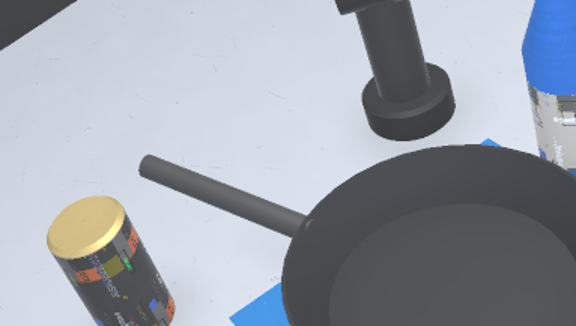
- Which is farther out, point (29,92) or the pan @ (436,268)?
- My answer is point (29,92).
- Distance from camera: which is greater, point (263,254) or the bottle @ (570,66)?
- Probably point (263,254).
- Next, the distance between the can @ (112,271) and the bottle @ (570,66). I need it in millimetres. Roughly is fine.
- 365 millimetres
